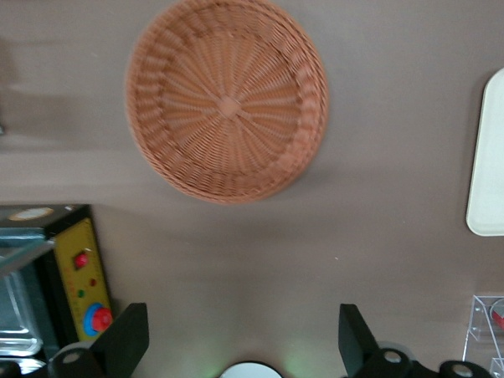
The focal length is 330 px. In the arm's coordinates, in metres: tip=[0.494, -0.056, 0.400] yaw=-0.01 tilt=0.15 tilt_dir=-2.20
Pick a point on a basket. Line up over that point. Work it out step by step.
Basket: at (227, 99)
Going straight down, the gripper lands at: (280, 174)
Error right in the picture: about -0.085 m
Error up in the picture: about 0.112 m
Picture right, in the arm's axes = (cos(yaw), sin(yaw)) = (cos(-0.01), sin(-0.01)) = (1.000, -0.010)
Picture up, in the arm's axes = (-sin(yaw), cos(yaw)) = (0.010, 1.000)
Move = error right * picture right + error up * picture up = -0.085 * (1.000, -0.010) + 0.112 * (0.010, 1.000) = (-0.084, 0.113) m
New position = tip + move = (0.494, -0.056) + (-0.084, 0.113) = (0.410, 0.057) m
Distance to move = sqrt((-0.084)^2 + 0.113^2) = 0.141 m
Lined up already (within 0.02 m)? 0.141 >= 0.02, so no
